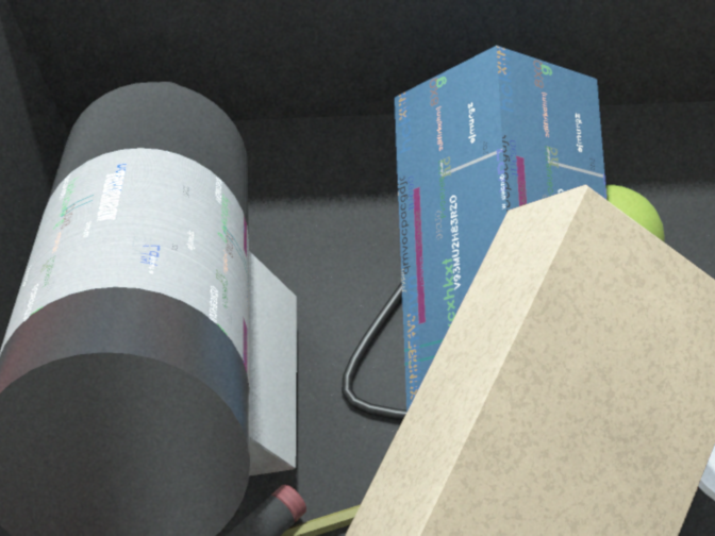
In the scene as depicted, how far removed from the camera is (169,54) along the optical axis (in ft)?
2.268

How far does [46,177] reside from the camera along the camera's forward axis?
70.8 cm

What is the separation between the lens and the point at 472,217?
1.908 feet

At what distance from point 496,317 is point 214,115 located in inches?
6.84

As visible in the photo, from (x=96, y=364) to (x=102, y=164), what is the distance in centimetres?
14.5

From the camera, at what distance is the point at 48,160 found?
0.714m

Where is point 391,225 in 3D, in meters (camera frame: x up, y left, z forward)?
(0.024, -0.019, 0.711)

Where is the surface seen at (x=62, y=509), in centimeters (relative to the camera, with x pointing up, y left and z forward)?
(-7.9, 9.7, 40.7)

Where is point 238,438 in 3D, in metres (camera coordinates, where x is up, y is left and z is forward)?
(-0.055, 0.038, 0.398)

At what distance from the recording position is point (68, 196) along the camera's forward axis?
49.3 cm

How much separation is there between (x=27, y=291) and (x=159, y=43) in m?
0.276

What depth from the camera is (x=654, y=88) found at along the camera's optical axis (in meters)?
0.727

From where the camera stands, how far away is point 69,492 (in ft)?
1.324

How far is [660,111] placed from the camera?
29.04 inches

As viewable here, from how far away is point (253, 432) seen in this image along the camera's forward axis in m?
0.587

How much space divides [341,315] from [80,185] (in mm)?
225
